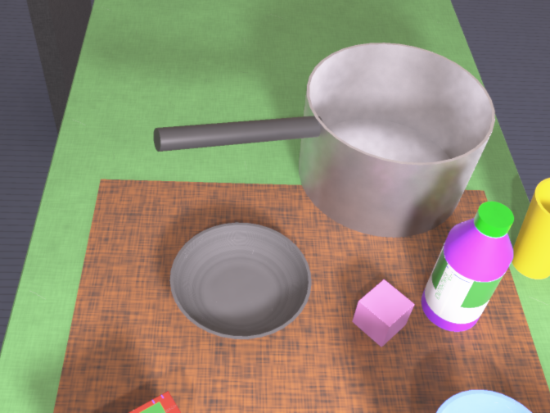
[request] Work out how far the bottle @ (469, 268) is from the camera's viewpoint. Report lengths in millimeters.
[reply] 573
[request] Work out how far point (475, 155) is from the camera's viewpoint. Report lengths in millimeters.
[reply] 661
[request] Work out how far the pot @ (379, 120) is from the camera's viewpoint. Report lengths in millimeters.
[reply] 840
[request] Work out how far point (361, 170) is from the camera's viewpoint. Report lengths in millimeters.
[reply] 652
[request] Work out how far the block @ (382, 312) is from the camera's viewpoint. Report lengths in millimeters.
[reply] 608
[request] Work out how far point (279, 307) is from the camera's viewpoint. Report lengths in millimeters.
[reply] 639
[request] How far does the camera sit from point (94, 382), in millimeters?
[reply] 581
